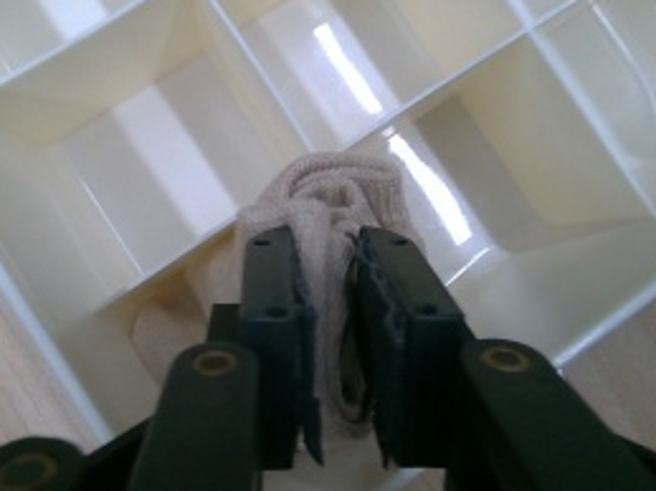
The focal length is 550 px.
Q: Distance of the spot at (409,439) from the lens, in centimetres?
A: About 7.8 centimetres from the camera.
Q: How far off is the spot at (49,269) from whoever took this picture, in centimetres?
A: Approximately 11.6 centimetres.
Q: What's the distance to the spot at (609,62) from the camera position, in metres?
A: I'd say 0.194 metres.
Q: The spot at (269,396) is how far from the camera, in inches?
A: Close to 2.9 inches.
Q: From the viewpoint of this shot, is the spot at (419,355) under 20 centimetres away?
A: Yep.
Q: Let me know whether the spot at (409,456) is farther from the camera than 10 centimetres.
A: Nope.
